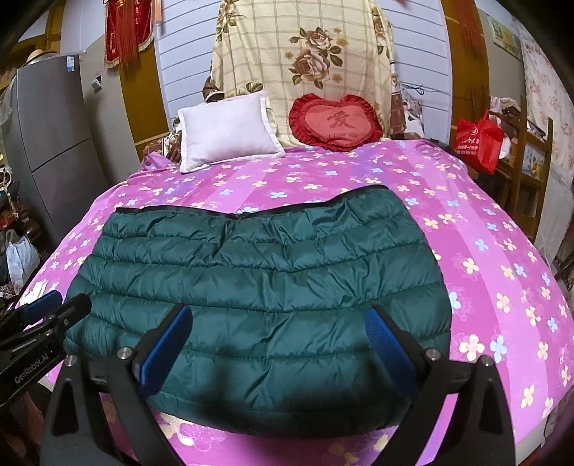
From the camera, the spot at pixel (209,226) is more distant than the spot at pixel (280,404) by 12.8 centimetres.
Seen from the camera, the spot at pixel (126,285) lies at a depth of 20.1 centimetres.
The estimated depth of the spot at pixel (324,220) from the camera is 24.3 centimetres.
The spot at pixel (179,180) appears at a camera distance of 71.8 centimetres.
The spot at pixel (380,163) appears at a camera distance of 66.5 centimetres.
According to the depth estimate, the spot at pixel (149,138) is 119.2 centimetres from the camera.
